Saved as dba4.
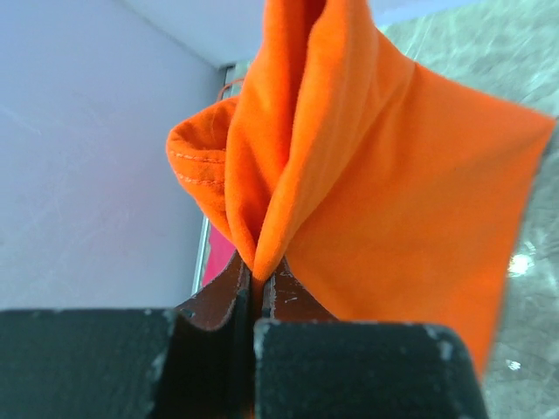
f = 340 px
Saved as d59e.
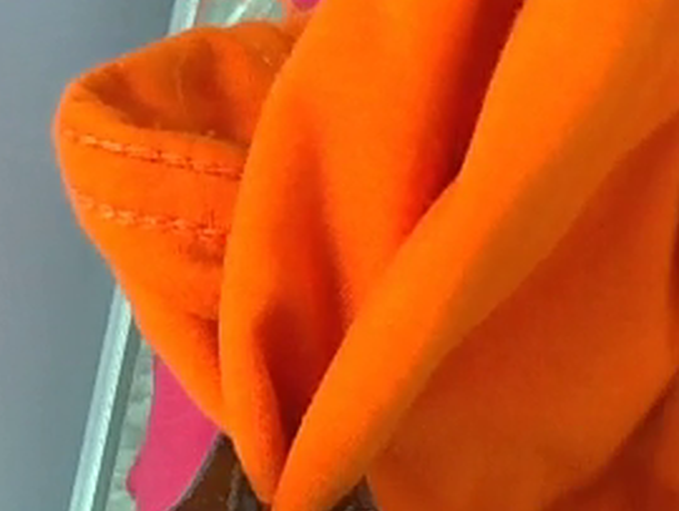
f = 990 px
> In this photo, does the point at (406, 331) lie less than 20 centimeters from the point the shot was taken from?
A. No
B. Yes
B
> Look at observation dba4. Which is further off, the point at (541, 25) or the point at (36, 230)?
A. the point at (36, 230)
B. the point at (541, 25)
A
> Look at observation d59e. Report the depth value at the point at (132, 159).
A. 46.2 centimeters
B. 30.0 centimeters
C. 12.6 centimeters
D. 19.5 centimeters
C
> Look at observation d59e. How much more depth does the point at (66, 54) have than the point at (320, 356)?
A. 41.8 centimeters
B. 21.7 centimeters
B
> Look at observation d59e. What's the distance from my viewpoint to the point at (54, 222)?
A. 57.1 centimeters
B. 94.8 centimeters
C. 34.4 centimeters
C
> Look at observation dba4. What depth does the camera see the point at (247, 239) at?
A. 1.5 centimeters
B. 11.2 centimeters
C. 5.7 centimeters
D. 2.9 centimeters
B
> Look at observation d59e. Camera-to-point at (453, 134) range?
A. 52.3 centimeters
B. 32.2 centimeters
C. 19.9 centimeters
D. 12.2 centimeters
D
